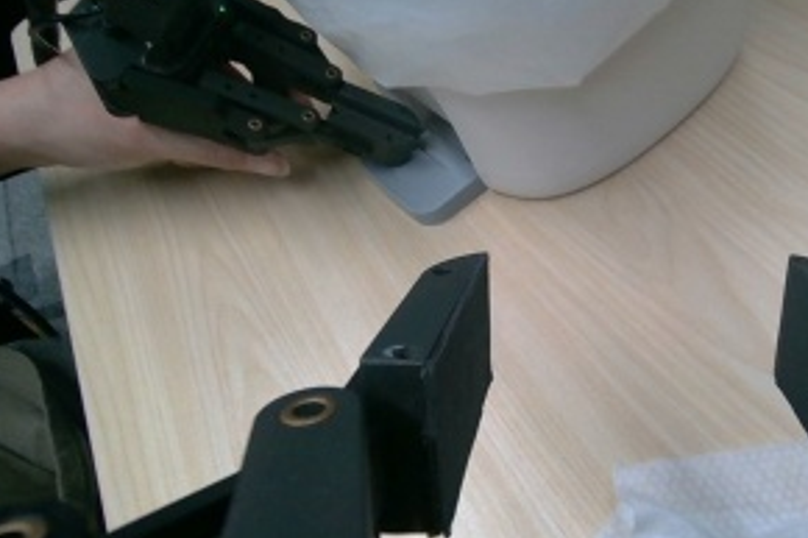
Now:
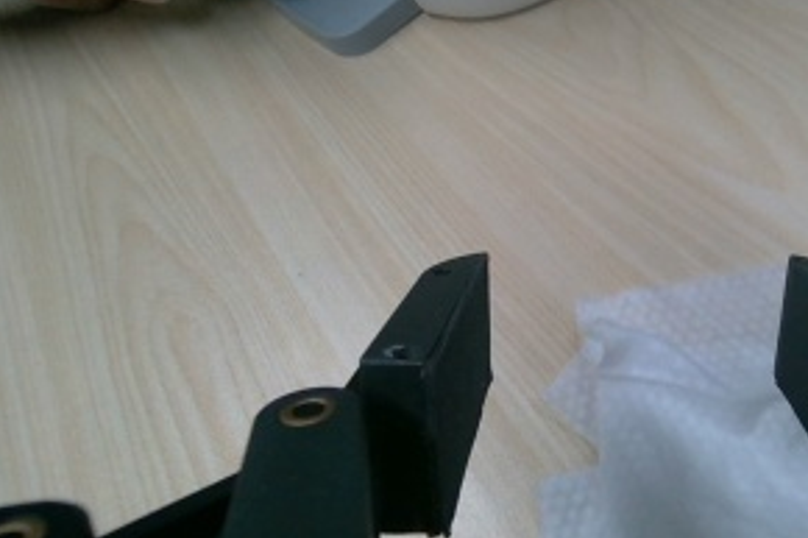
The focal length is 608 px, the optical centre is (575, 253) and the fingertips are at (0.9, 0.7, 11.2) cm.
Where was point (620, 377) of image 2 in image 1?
out of view
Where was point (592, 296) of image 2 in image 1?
[625, 462]
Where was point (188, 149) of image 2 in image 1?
[297, 301]
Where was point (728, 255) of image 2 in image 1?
[735, 432]
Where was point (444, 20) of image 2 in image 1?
[507, 198]
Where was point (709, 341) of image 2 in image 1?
[717, 509]
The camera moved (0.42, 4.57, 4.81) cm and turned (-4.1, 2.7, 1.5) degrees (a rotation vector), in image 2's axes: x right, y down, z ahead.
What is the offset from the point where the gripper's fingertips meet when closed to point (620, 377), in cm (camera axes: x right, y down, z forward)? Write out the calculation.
In image 1: out of view, so can't triangulate
Depth by eye ≈ 15.3 cm
Right of the camera = (x − centre x) × depth / focal length = (620 − 575) × 15.3 / 608 = 1.1 cm
Down from the camera = (y − centre y) × depth / focal length = (377 − 253) × 15.3 / 608 = 3.1 cm
Offset = (right, down, depth) − fingertips = (1.1, 3.1, 15.3) − (0.9, 0.7, 11.2) = (0.2, 2.4, 4.1) cm
Would the fingertips close on that exact spot? no
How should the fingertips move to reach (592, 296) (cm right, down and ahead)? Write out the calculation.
In image 1: (625, 462)
Lens distortion: small
Corrected for the turn = (625, 462) rotated by (4.1, -2.7, -1.5) degrees = (600, 413)
Parallax in y = 413 − 296 = 117 px
Pixels from centre = 413 − 253 = 160 px
Depth = (focal length × move down − pixels from centre × move ahead) / parallax = (608 × 4.57 − 160 × 4.81) / 117 = (2778.56 − 769.6) / 117 = 2008.96 / 117 = 17.2 cm
Right of the camera = (x − centre x) × depth / focal length = (592 − 575) × 17.2 / 608 = 0.5 cm
Down from the camera = (y − centre y) × depth / focal length = (296 − 253) × 17.2 / 608 = 1.2 cm
Offset = (right, down, depth) − fingertips = (0.5, 1.2, 17.2) − (0.9, 0.7, 11.2) = (-0.4, 0.5, 6.0) cm
Would the fingertips close on that exact spot? no
